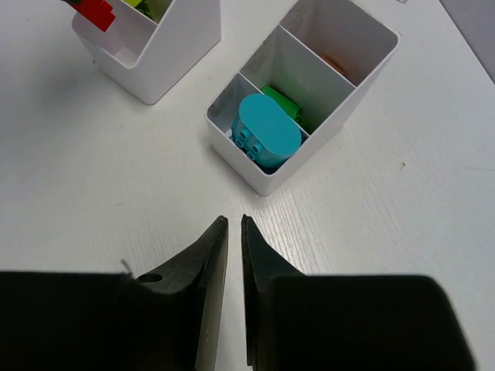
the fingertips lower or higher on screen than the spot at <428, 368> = higher
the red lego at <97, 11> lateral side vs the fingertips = left
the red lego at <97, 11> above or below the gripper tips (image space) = above
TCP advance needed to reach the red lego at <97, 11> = 21.8 centimetres
